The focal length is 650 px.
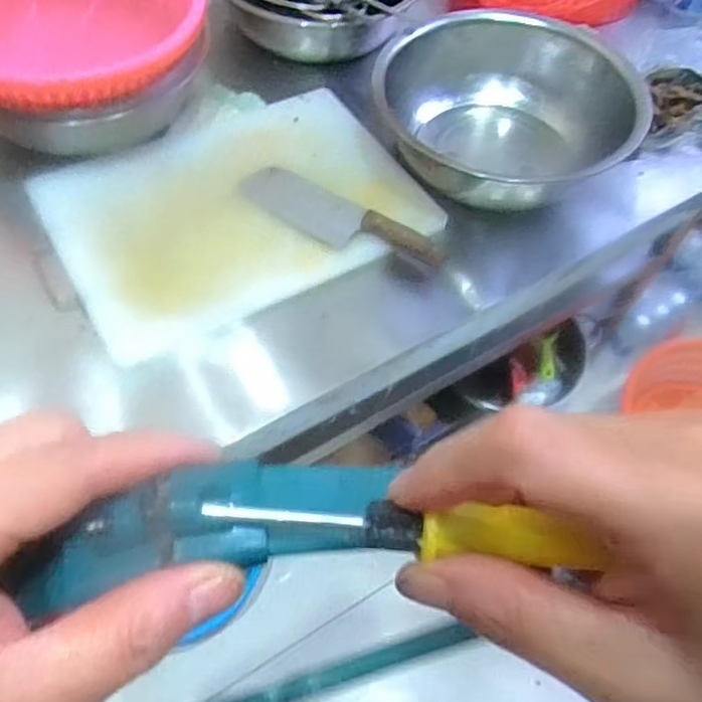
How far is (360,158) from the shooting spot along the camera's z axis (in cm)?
90.6

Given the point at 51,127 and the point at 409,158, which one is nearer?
the point at 51,127

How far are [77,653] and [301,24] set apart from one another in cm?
107.3

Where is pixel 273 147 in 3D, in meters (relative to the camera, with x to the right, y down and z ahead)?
(-0.111, -0.290, 0.925)

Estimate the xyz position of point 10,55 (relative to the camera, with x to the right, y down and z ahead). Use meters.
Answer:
(-0.484, -0.420, 0.922)

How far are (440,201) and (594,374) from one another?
1083 millimetres

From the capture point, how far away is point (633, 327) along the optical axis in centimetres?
163.7

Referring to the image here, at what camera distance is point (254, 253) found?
2.691 ft

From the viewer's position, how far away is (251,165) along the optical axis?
90.0 cm

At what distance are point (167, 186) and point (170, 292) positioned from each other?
0.563 feet

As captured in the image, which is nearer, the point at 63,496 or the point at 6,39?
the point at 63,496

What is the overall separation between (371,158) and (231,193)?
0.202 metres

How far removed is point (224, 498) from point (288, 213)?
2.342 ft

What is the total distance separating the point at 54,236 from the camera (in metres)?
0.798

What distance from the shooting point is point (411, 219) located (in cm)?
85.6

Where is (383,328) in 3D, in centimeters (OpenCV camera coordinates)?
(4.0, -2.8, 79.1)

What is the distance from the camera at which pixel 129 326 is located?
74.8cm

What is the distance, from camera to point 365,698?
1.216m

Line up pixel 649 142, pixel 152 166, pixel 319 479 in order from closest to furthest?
pixel 319 479 < pixel 152 166 < pixel 649 142

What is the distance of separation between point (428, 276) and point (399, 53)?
1.275 feet

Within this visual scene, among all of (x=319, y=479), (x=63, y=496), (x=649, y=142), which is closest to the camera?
(x=63, y=496)

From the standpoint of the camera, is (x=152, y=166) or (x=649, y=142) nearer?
(x=152, y=166)

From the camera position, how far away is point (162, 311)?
766 mm
